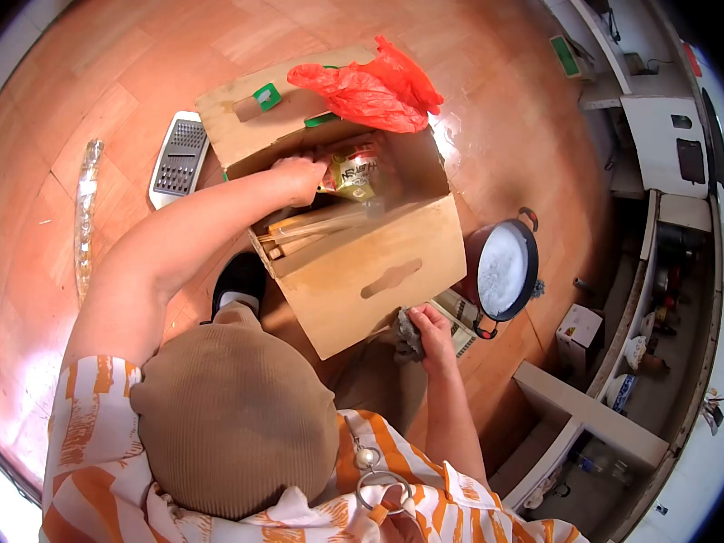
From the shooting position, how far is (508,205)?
692 millimetres

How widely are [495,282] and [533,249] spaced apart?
0.517 feet

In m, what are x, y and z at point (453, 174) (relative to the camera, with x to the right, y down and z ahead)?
(0.222, -0.235, 0.620)

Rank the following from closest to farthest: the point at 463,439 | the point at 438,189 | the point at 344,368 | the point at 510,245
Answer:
the point at 463,439 < the point at 438,189 < the point at 344,368 < the point at 510,245

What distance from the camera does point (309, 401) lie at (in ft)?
0.47

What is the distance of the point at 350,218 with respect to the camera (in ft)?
1.60

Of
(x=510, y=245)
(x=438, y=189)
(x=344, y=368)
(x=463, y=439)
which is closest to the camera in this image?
(x=463, y=439)

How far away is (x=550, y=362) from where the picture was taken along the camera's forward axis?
0.95m

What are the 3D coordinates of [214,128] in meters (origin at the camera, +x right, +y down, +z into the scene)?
(-0.200, -0.203, 0.311)

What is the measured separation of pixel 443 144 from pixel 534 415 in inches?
45.45

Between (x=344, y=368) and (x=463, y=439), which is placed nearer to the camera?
(x=463, y=439)

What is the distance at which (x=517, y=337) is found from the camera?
81.5cm

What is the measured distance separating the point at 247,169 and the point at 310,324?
0.24 meters

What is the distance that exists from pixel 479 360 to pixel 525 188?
541mm

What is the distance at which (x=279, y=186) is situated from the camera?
0.30 m

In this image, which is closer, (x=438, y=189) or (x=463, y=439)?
(x=463, y=439)

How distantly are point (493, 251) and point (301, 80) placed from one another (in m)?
0.54

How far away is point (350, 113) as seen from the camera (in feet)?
1.05

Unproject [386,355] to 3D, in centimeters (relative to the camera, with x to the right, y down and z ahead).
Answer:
(4.4, 15.0, 48.4)

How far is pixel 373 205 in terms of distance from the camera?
19.32 inches

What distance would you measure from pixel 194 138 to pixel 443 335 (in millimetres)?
543

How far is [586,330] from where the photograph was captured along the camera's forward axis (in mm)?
831
